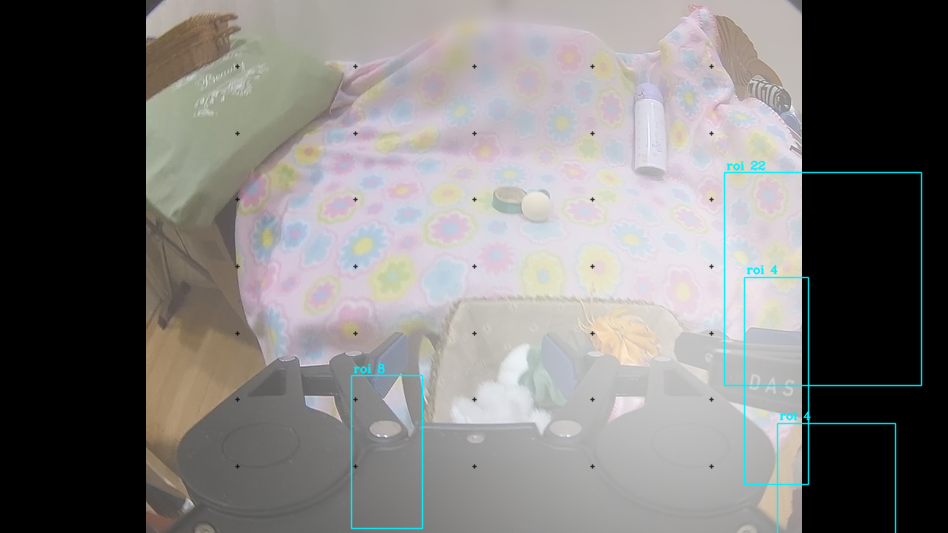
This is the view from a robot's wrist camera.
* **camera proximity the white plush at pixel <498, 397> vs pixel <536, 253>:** The white plush at pixel <498, 397>
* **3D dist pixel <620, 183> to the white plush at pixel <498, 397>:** 419 mm
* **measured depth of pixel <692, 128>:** 437 mm
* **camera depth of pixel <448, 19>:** 461 mm
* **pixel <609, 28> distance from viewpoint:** 436 mm
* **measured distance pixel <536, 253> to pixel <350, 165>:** 355 mm
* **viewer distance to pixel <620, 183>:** 476 mm
